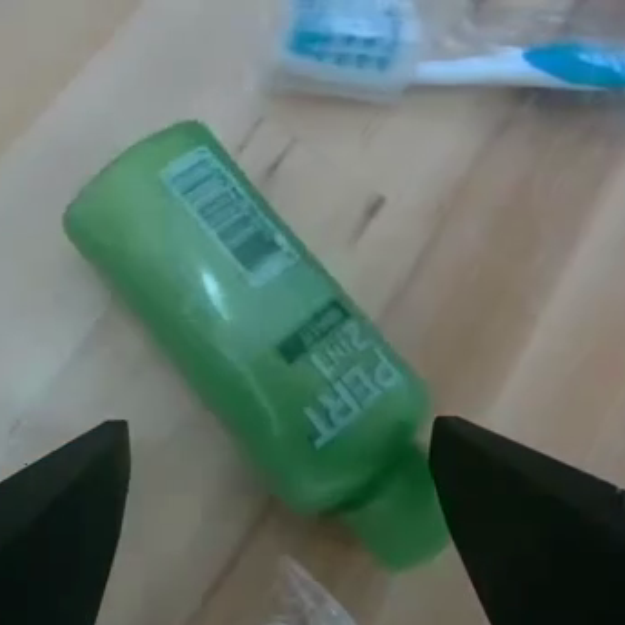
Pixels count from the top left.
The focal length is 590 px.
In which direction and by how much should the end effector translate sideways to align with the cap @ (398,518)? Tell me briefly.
Estimate: 22 millimeters to the right.
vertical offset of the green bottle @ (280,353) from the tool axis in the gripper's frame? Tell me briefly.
15 millimeters up in the wrist view.
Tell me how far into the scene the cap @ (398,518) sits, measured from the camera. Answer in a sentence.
Its depth is about 116 millimeters.
